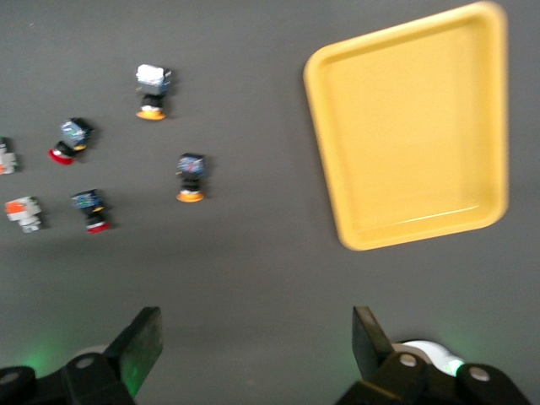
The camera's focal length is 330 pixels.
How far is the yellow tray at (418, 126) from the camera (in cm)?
51.4
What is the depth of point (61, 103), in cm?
54.0
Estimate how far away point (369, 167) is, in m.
0.54
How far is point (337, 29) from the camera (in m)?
0.47
